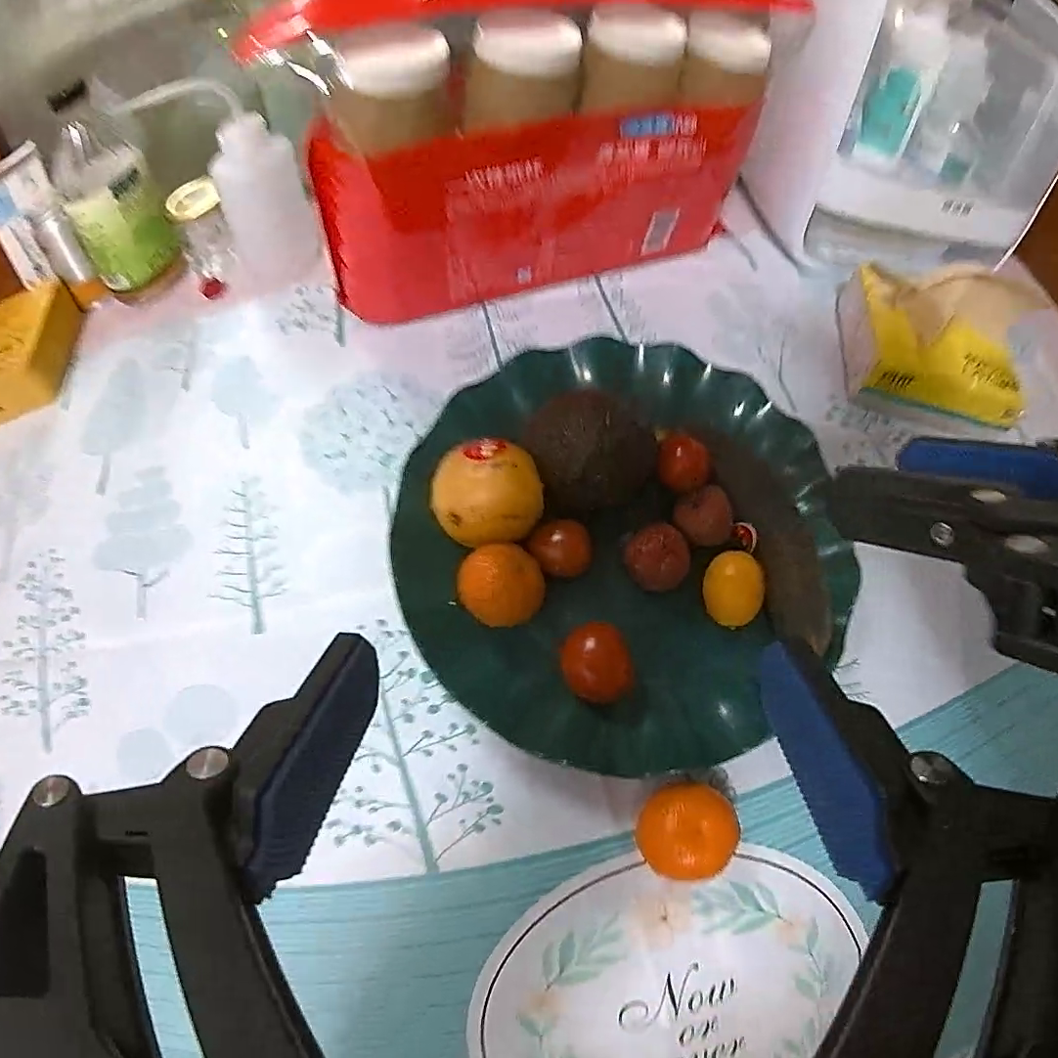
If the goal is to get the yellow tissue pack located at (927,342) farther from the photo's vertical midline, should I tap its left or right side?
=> left
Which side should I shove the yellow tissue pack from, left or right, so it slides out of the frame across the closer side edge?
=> left
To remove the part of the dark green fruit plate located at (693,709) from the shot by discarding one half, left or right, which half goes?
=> right
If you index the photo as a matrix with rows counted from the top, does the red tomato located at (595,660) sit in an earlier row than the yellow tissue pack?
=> no
